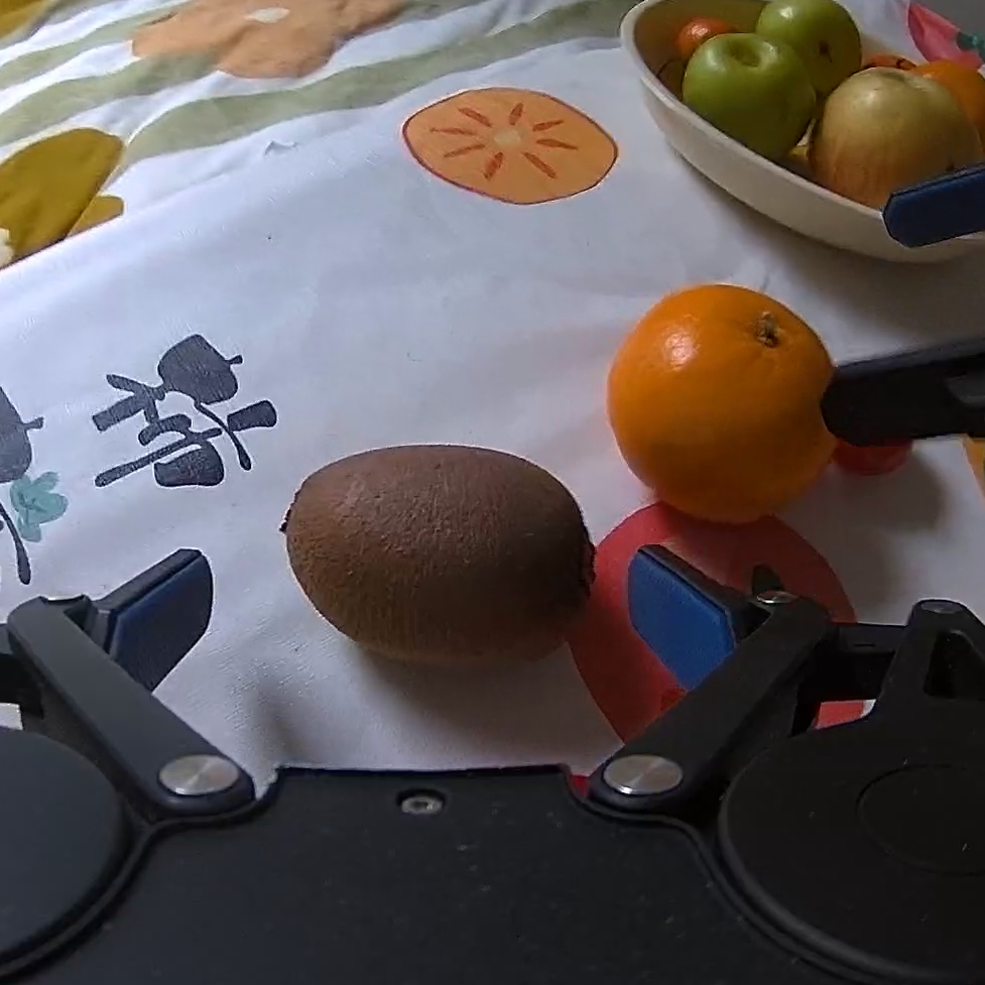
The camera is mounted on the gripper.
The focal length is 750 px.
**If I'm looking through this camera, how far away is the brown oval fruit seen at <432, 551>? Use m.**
Roughly 0.133 m.

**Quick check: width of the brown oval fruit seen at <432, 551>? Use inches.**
Roughly 1.7 in.

